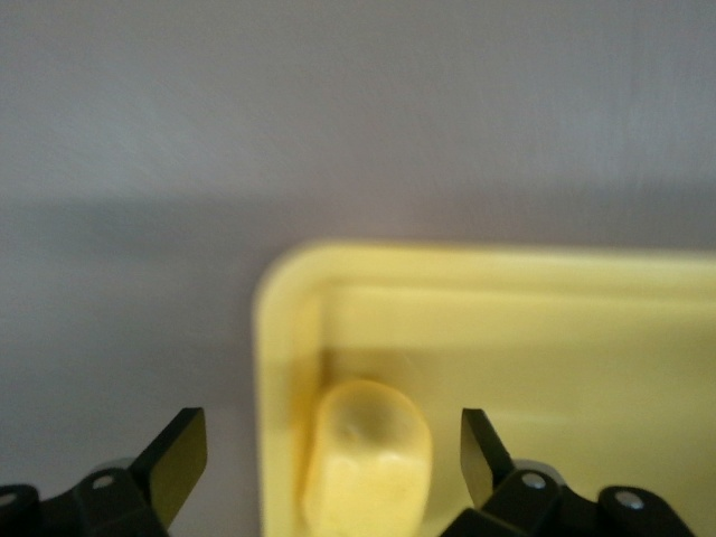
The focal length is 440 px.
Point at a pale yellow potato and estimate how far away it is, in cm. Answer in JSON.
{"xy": [366, 458], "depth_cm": 20.0}
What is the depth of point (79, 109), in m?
0.218
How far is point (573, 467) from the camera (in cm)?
23.4
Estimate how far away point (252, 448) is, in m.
0.249
